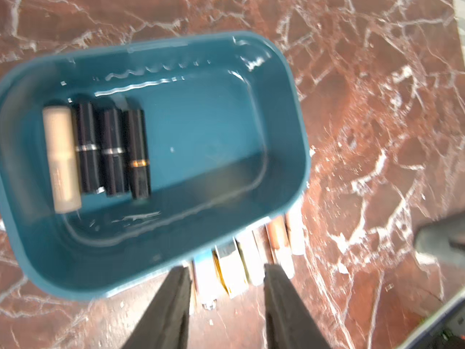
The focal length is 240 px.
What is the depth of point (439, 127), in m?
0.434
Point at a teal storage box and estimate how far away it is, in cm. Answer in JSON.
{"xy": [212, 89], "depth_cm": 27.6}
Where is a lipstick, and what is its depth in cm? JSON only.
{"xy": [111, 126], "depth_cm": 22.1}
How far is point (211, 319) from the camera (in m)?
0.270
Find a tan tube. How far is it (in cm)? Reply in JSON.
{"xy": [55, 114], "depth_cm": 20.5}
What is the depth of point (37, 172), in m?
0.199
